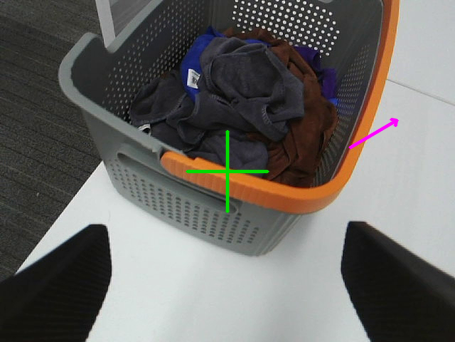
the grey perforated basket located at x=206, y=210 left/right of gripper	Left
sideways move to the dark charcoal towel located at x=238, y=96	Right: 0.8 inches
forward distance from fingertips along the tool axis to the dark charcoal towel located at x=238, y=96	13.2 inches
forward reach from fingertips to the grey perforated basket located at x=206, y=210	7.9 inches
